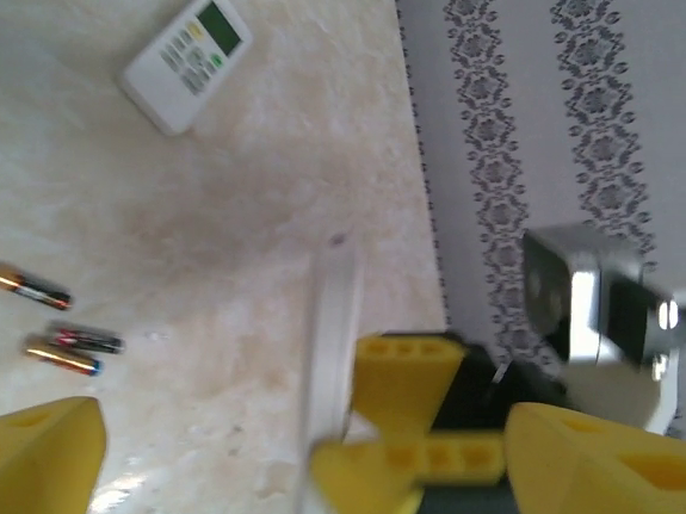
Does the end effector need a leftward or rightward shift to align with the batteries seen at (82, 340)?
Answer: left
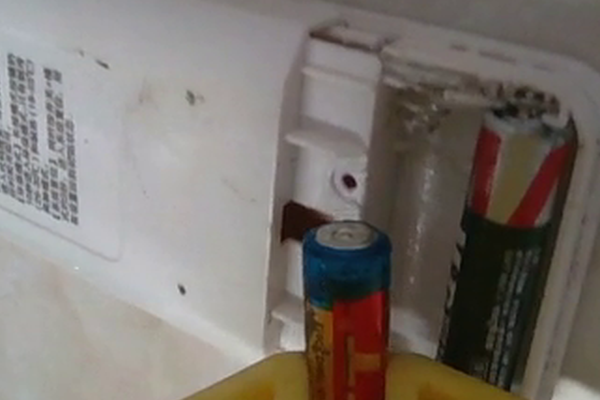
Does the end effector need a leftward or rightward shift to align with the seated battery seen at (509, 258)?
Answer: right
